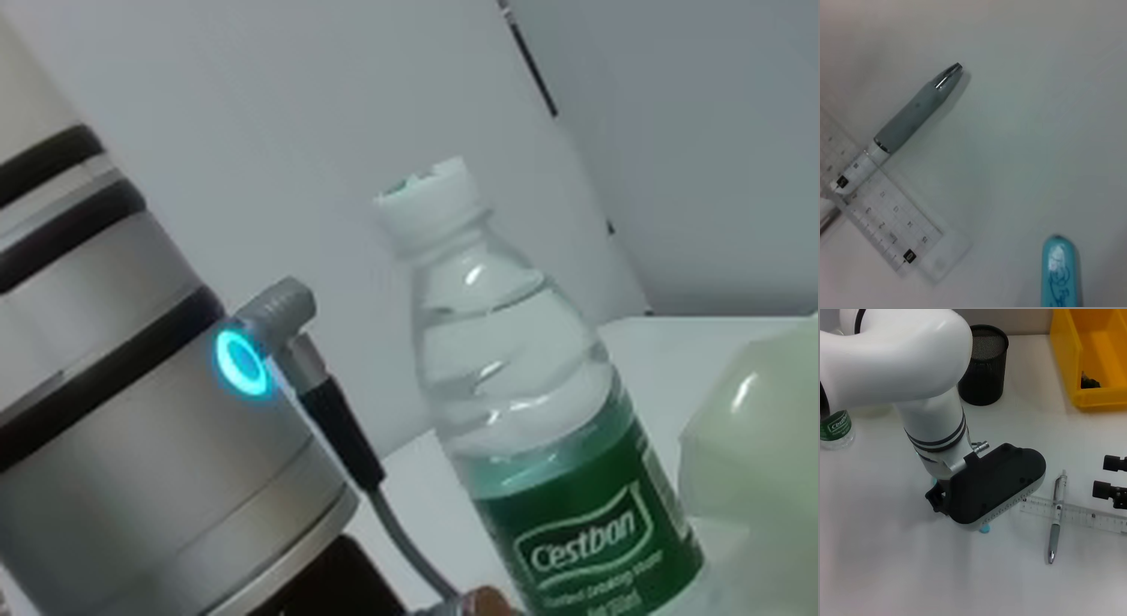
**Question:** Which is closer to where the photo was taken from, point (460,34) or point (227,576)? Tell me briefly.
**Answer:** That's point (227,576).

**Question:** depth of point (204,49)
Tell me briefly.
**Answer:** Around 940 mm.

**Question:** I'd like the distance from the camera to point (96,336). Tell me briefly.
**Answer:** Depth: 311 mm.

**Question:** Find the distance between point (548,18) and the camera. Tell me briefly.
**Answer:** 958 mm, roughly.

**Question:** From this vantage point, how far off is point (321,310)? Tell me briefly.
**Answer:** Looks like 970 mm.

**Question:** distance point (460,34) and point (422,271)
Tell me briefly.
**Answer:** Straight line: 469 mm.

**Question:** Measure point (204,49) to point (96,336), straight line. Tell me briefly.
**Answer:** The distance is about 645 mm.

